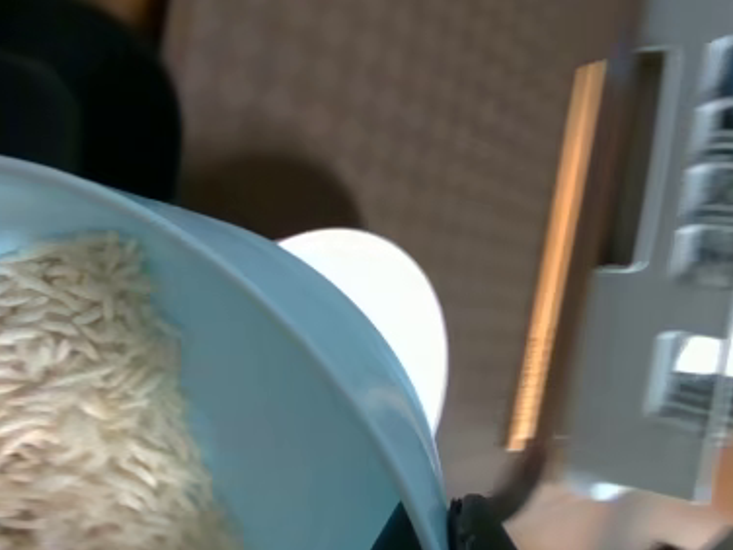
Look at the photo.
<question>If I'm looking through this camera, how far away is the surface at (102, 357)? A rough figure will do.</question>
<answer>12 centimeters</answer>
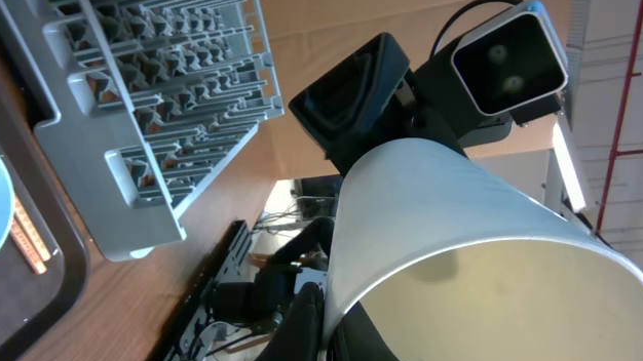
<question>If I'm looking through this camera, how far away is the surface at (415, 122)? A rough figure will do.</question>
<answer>19 centimeters</answer>
